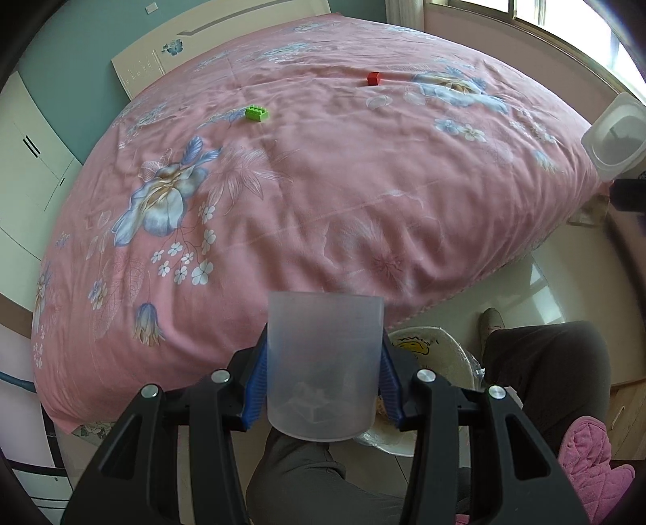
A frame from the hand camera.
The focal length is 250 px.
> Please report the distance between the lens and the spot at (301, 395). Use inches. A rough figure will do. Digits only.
3
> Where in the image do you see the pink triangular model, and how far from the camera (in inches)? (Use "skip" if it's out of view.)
skip
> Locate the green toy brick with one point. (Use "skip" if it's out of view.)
(256, 113)
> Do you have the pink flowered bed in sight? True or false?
True
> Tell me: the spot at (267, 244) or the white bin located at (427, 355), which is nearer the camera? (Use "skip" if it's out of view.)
spot at (267, 244)
